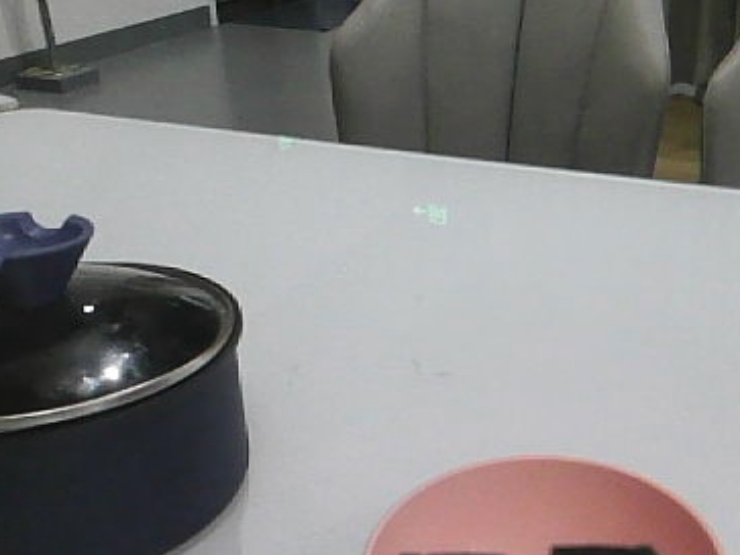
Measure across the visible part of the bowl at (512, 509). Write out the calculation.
Real size ~ 13.3 cm
Opposite edges: (370, 540), (714, 540)
Size in the image = 714 - 370 = 344 px
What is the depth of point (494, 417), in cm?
56.5
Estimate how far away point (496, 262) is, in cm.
75.7
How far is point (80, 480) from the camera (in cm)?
41.6
